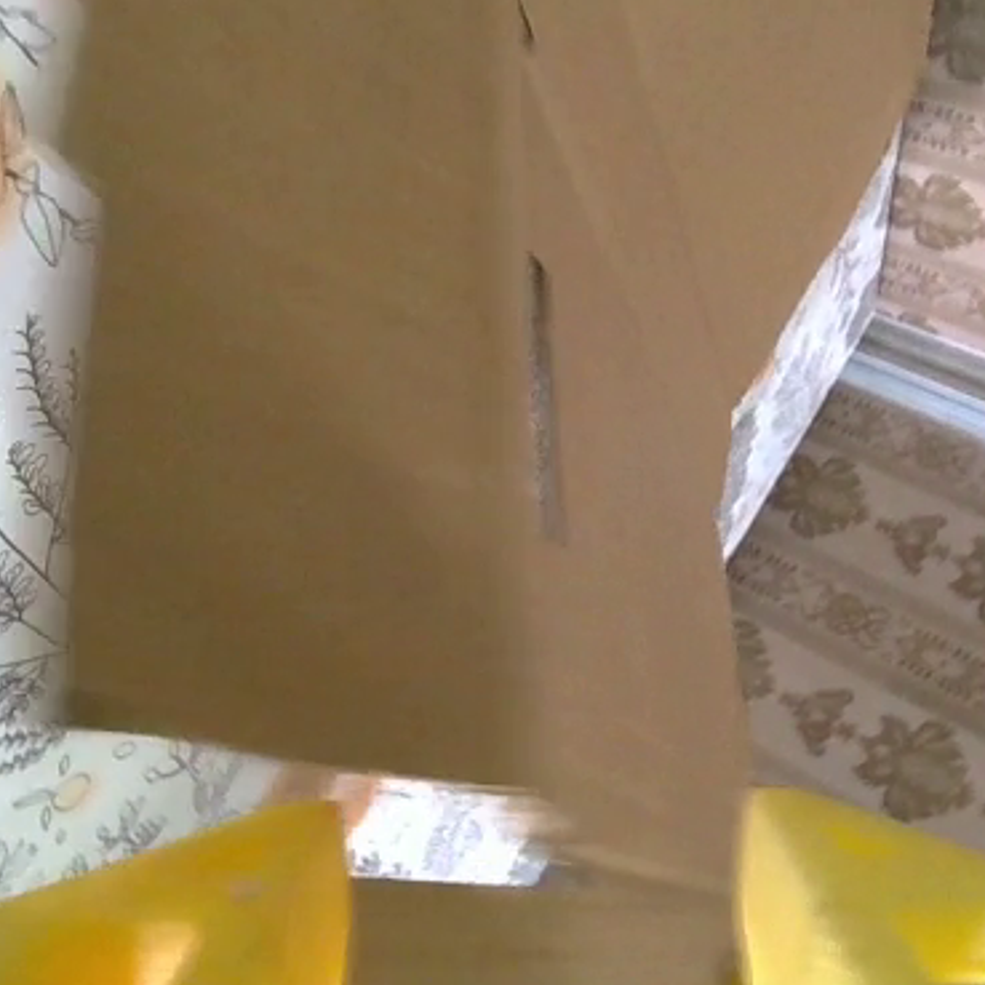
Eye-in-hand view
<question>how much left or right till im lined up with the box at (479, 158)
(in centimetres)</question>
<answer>I'd say 1.3 cm to the left.</answer>
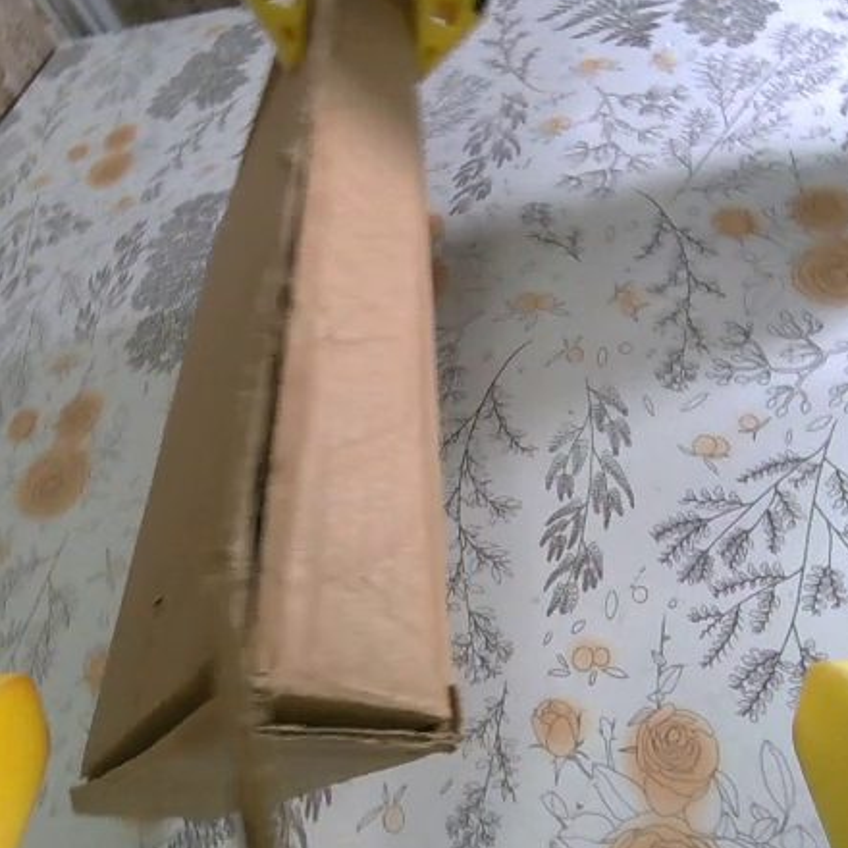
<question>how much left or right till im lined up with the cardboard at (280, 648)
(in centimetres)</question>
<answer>I'd say 2.5 cm to the left.</answer>
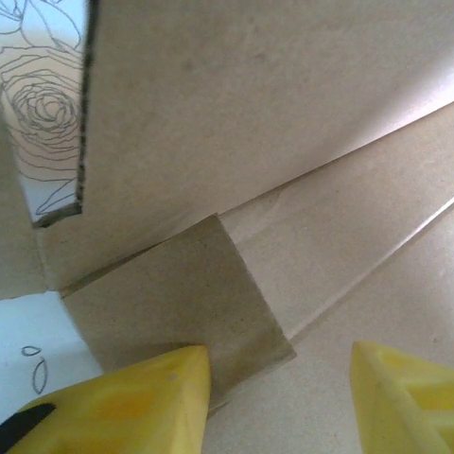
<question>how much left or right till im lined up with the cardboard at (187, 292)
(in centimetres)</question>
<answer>I'd say 2.7 cm to the left.</answer>
